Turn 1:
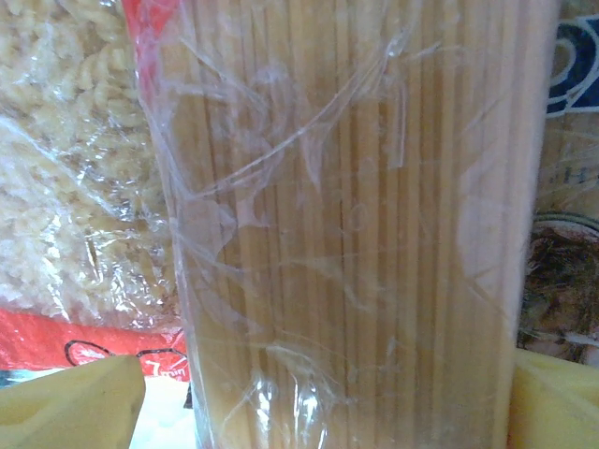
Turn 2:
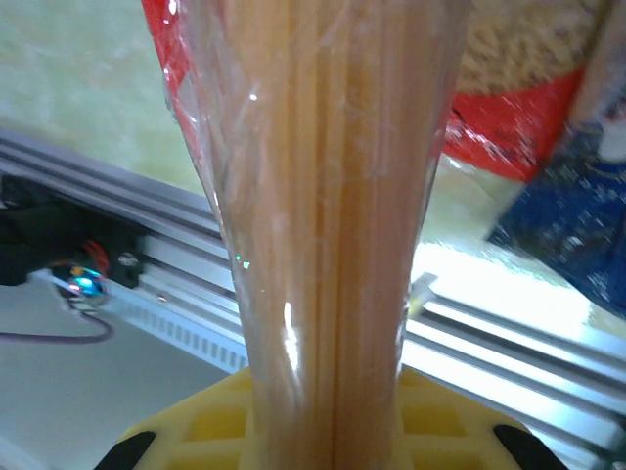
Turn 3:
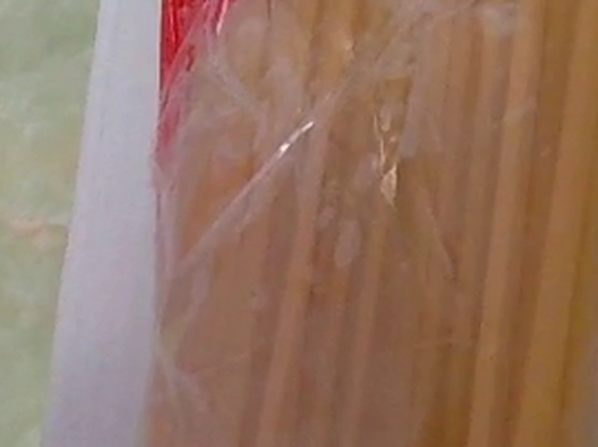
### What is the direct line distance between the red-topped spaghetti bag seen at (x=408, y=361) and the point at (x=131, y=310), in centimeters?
7.5 centimetres.

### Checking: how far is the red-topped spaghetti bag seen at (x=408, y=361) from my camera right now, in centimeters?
8.9 centimetres.

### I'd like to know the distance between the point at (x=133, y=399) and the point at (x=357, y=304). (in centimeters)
6.7 centimetres.

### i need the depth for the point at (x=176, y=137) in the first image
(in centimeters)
6.6 centimetres.

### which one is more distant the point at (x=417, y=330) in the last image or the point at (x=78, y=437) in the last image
The point at (x=78, y=437) in the last image.

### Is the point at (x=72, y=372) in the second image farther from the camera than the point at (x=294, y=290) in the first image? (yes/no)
Yes.

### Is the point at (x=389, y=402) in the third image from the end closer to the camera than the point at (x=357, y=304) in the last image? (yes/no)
Yes.

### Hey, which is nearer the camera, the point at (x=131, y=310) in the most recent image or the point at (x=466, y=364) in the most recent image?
The point at (x=466, y=364) in the most recent image.

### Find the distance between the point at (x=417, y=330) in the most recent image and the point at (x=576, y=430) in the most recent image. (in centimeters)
1.9 centimetres.

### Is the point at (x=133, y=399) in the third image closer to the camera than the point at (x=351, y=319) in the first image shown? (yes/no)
No.

